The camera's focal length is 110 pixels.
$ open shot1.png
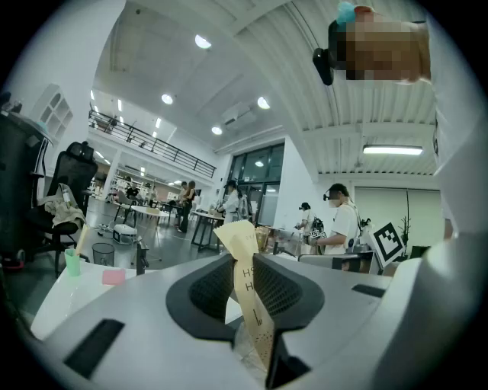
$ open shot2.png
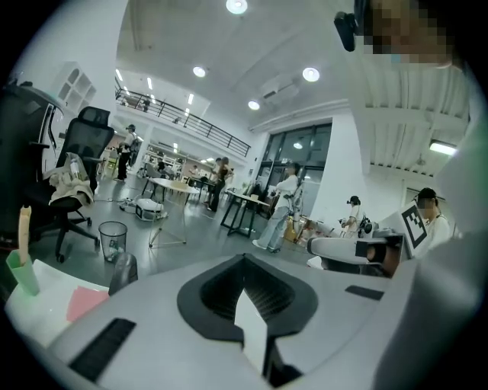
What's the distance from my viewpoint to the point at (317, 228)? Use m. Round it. ~2.8 m
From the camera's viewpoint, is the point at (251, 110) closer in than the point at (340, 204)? nope
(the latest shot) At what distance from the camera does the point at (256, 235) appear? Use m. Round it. ~2.6 m
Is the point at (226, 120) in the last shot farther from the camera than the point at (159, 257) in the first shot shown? yep
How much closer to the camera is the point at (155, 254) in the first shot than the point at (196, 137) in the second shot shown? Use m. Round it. 4.0 m
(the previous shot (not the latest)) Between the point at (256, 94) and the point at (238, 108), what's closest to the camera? the point at (256, 94)
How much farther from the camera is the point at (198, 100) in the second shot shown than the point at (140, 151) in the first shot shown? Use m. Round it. 0.8 m
